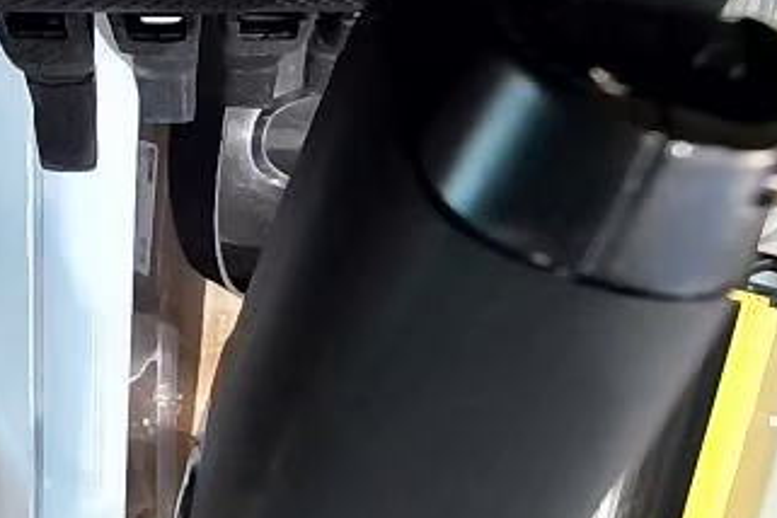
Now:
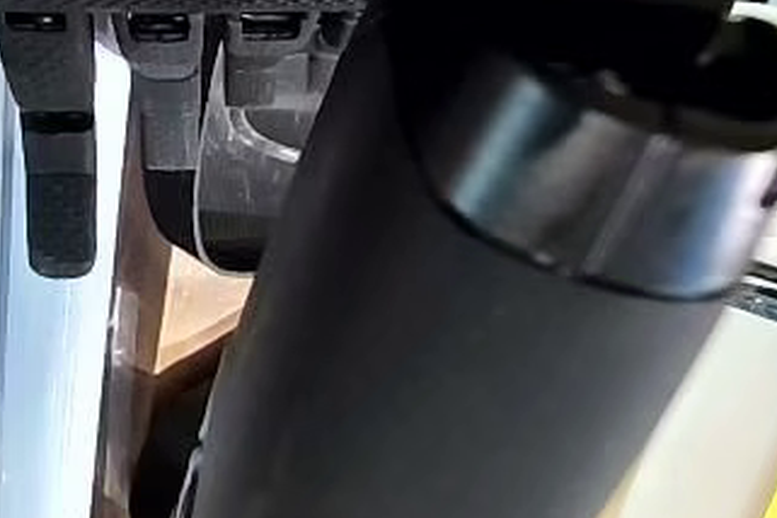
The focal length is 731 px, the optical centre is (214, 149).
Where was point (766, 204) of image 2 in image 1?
on the gripper
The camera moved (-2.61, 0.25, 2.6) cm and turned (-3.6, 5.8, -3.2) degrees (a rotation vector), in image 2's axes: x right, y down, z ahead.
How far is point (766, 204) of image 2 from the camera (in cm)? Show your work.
In image 1: it moves with the camera, so can't triangulate
Depth ≈ 5.8 cm
